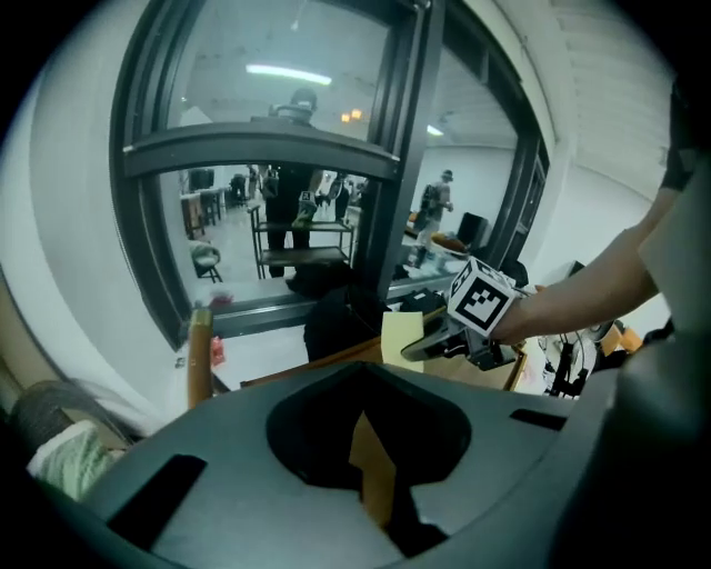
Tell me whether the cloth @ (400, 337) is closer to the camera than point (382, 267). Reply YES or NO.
YES
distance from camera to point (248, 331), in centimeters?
about 59.8 cm
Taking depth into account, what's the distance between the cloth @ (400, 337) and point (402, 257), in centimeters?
about 125.2 cm
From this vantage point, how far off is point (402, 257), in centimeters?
about 145.6 cm
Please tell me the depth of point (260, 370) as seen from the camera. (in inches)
about 19.2 in
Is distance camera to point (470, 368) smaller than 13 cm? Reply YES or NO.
NO
